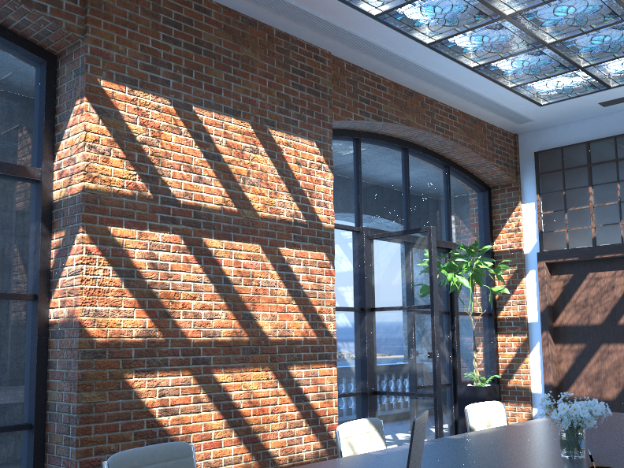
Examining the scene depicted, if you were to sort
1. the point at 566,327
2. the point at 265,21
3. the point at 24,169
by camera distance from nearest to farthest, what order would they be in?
the point at 24,169 < the point at 265,21 < the point at 566,327

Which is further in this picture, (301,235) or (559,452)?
(301,235)

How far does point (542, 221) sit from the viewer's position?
8.68 metres

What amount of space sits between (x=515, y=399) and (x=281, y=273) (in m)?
4.45

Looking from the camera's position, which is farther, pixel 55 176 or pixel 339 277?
pixel 339 277

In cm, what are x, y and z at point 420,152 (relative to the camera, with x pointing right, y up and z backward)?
(125, 94, -808)

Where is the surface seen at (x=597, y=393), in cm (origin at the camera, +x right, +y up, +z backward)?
(332, -186, -809)

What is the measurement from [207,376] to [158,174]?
1474 millimetres

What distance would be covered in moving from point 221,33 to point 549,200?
4966 millimetres

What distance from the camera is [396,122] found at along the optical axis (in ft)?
23.4

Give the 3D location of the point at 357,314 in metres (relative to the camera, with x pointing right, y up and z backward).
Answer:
(0.46, -0.82, -7.04)

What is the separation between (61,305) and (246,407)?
1581mm

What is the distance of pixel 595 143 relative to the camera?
328 inches

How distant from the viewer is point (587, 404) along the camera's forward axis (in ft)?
10.7

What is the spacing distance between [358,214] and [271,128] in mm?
1797

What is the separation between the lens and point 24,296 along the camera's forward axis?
4516 millimetres

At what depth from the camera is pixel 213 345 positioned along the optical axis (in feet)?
16.6

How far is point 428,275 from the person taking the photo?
22.0 feet

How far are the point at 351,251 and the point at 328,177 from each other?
1138mm

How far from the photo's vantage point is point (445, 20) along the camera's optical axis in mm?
5875

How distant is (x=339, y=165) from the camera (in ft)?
23.3

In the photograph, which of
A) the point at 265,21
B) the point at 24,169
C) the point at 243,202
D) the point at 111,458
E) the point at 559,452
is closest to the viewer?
the point at 111,458

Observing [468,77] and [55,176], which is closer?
[55,176]
